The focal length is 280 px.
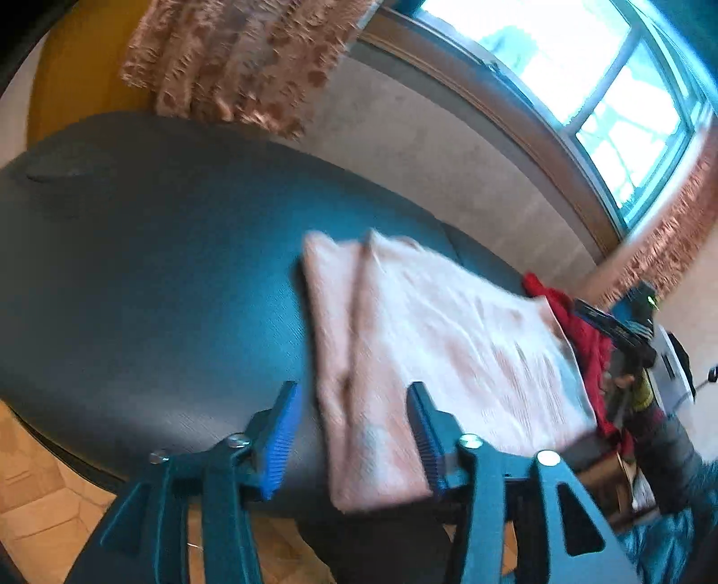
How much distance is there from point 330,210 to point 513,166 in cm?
67.9

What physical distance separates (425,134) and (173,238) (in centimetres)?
68.1

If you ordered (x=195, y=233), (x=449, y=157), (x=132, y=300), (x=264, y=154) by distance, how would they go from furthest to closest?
(x=449, y=157), (x=264, y=154), (x=195, y=233), (x=132, y=300)

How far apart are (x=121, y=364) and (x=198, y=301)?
0.252 ft

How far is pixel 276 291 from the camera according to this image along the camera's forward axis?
226 mm

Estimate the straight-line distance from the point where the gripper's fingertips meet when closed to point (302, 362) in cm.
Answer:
7.8

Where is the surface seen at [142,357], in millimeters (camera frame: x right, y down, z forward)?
(-138, 30, 138)

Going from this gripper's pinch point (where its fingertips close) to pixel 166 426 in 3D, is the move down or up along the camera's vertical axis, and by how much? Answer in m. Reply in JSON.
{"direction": "down", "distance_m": 0.033}

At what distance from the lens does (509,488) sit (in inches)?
2.44

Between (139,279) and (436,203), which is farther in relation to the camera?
(436,203)

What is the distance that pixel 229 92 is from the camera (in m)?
0.405

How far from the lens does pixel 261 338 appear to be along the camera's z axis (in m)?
0.194

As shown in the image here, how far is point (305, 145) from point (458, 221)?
0.523 m

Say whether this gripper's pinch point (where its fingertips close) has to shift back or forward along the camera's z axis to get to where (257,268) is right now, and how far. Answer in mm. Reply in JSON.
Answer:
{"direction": "forward", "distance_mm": 100}

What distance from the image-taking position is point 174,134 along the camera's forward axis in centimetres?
30.1

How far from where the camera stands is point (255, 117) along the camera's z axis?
0.460 metres

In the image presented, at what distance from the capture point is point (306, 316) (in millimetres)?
226

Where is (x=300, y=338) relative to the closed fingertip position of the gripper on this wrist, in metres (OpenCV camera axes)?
(-0.042, -0.014, 0.080)

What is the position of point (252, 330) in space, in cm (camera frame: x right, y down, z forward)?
(-7.6, 1.5, 19.4)

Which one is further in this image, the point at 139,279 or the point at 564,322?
the point at 564,322

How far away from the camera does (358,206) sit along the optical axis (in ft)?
1.270

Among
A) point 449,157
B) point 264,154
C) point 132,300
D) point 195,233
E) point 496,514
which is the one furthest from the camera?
point 449,157

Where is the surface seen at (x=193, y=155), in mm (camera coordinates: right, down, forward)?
(-222, -211, 287)

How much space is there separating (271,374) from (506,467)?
15.5cm

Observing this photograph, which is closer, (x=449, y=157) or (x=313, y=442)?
(x=313, y=442)

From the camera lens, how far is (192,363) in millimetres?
155

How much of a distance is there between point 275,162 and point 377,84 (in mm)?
412
